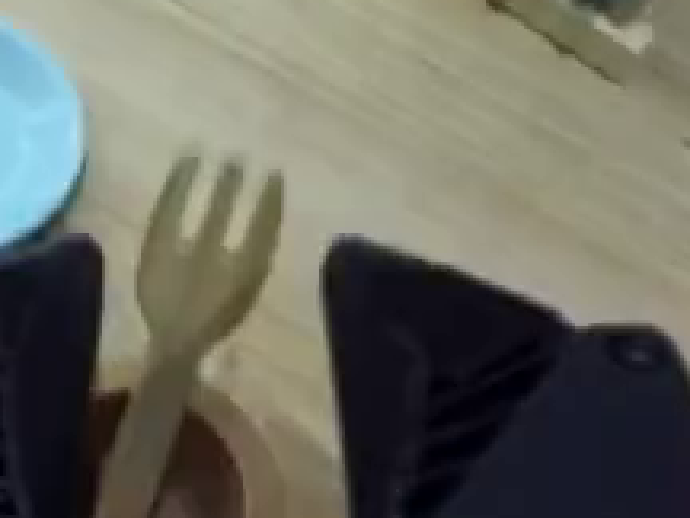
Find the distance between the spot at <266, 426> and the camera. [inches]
11.8 inches
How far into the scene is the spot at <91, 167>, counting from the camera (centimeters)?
31.7 centimeters
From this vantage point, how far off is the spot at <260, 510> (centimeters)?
22.9 centimeters
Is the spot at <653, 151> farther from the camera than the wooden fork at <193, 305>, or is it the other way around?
the spot at <653, 151>
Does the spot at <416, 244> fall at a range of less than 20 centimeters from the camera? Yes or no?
no
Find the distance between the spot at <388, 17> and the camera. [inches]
14.8 inches
